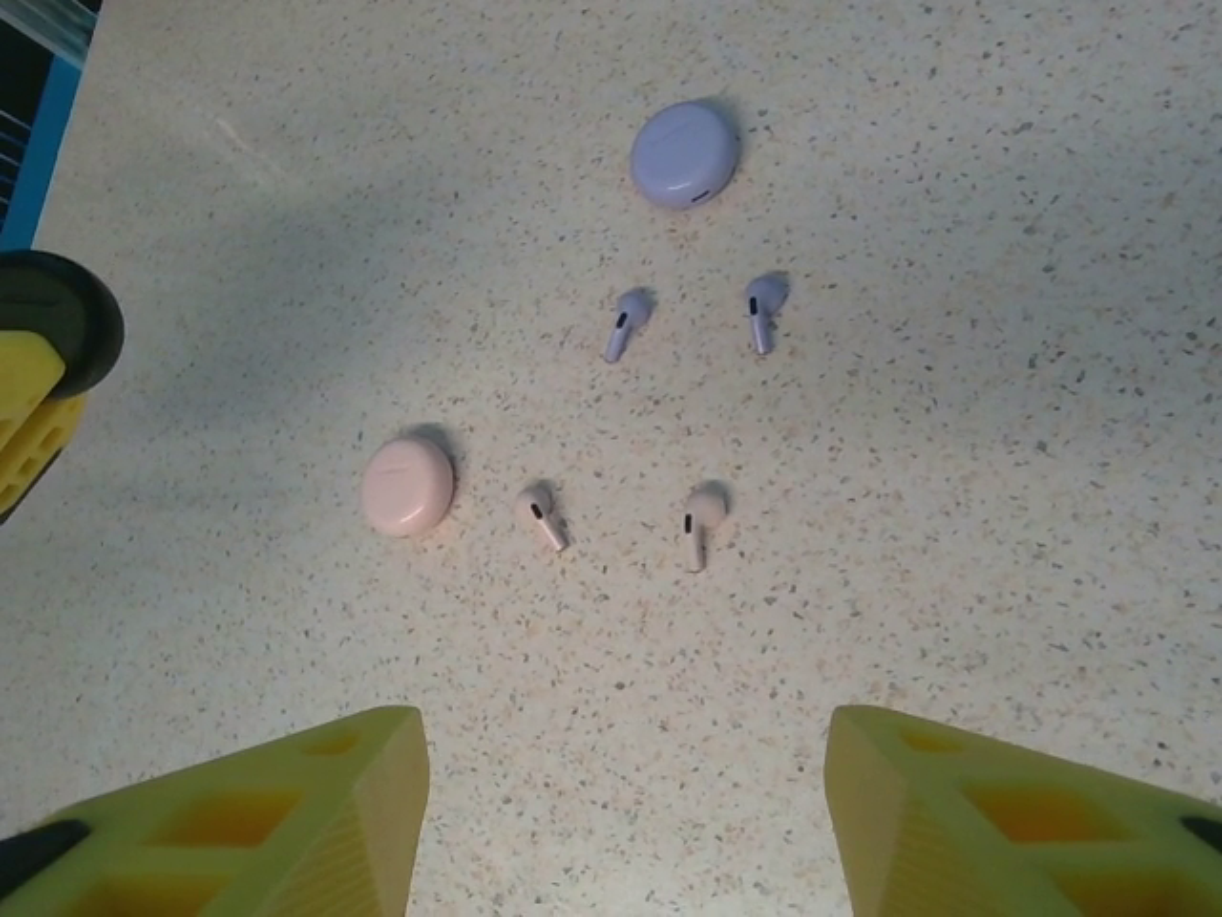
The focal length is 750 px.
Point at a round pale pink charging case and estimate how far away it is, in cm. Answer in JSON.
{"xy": [409, 476], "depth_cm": 35.1}
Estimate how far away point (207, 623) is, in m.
0.41
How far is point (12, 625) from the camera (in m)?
0.49
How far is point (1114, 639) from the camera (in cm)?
23.9
